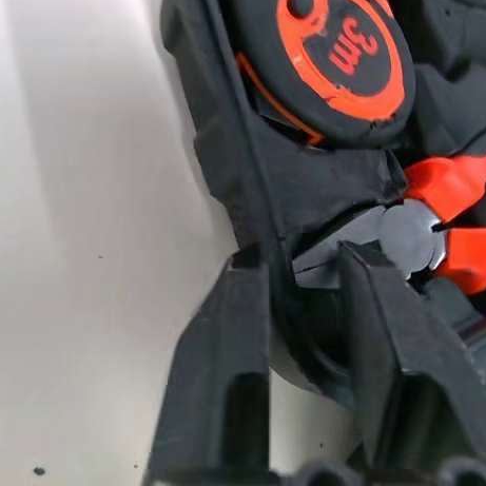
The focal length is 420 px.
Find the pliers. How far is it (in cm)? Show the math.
Location: (473, 256)
Opposite edges: (429, 158), (461, 289)
Span in pixels = √((461 − 429)² + (289 − 158)²) = 135 px
Real span ≈ 4.0 cm
Distance from the camera = focal length × real span / span in pixels = 420 × 4.0 / 135 = 12.4 cm
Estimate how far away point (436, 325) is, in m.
0.07
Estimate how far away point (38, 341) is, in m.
0.10
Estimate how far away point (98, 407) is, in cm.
9.8
